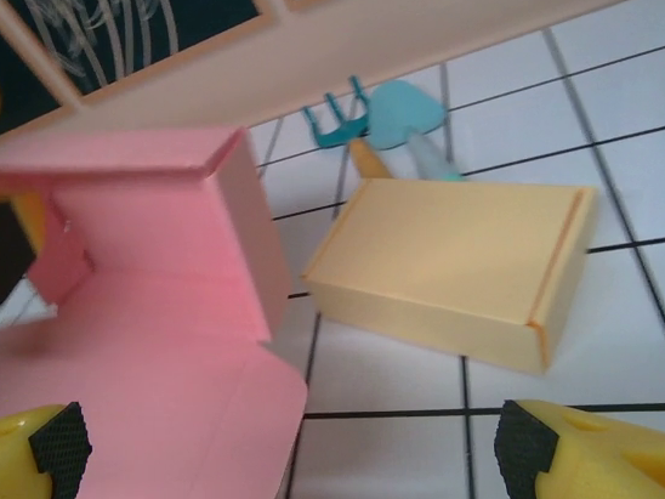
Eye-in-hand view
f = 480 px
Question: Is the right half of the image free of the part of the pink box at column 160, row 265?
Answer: Yes

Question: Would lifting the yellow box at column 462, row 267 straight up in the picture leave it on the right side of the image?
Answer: Yes

